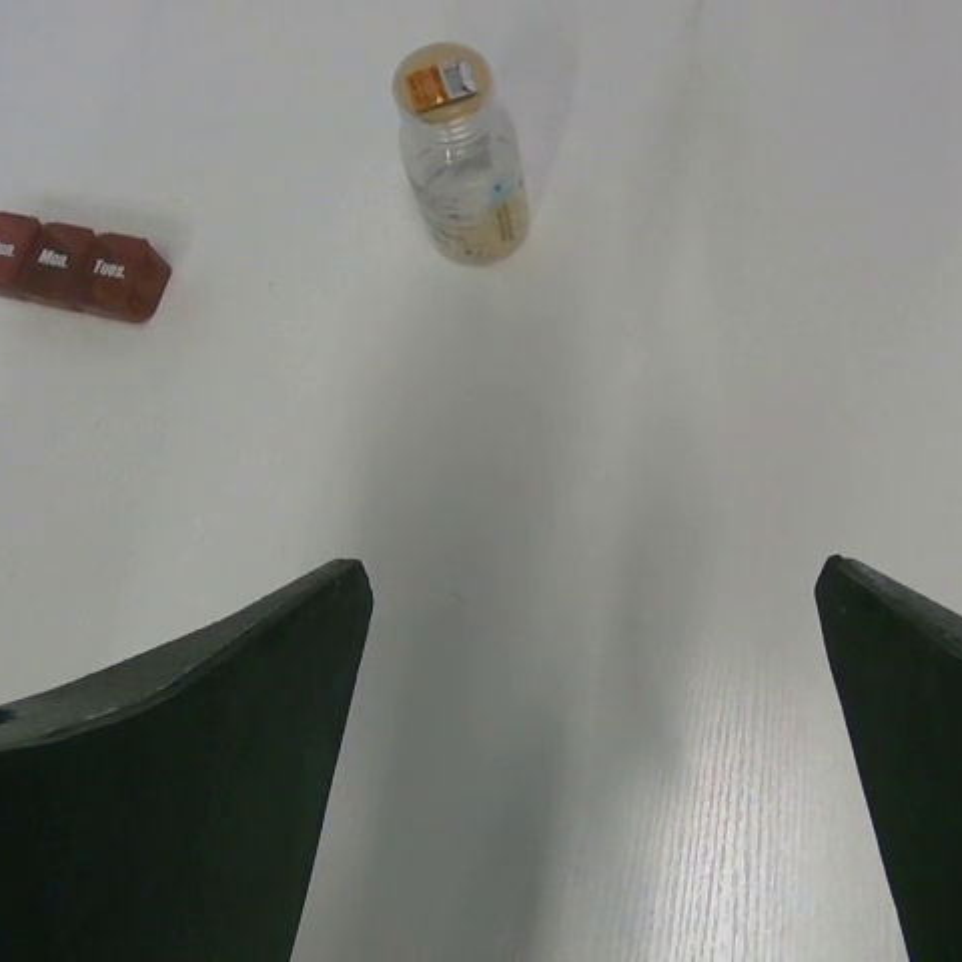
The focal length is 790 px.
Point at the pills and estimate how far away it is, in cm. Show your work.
Location: (479, 235)
Opposite edges: (438, 42), (483, 265)
Size in the image = √((483 − 438)² + (265 − 42)²) = 227 px
True size ≈ 9.9 cm
Depth = focal length × true size / size in the image = 790 × 9.9 / 227 = 34.5 cm
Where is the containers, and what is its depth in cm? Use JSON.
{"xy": [63, 265], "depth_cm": 36.2}
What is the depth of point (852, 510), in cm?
34.7
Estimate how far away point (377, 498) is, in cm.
35.2
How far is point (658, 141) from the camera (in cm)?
39.8
